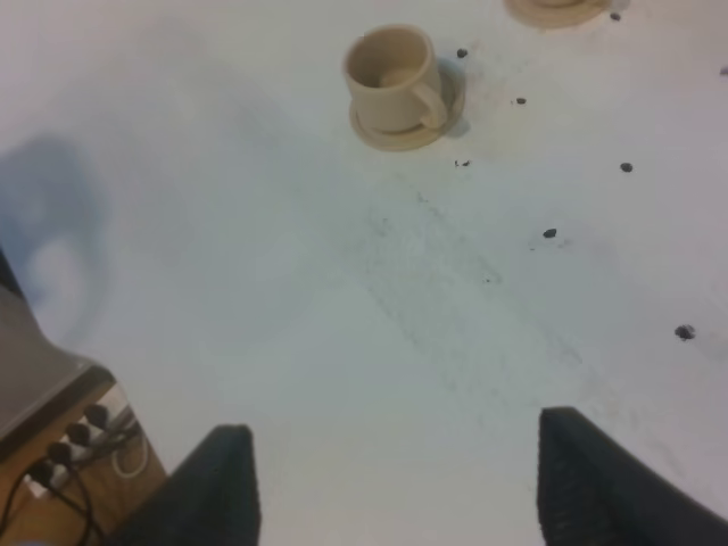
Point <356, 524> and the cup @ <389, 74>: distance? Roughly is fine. It comes to 26 cm.
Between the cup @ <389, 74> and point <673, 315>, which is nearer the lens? Point <673, 315> sits closer.
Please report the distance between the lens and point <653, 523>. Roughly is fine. Around 9 cm.
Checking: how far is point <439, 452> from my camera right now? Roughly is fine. Close to 33 cm.
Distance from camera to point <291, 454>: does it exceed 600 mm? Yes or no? No
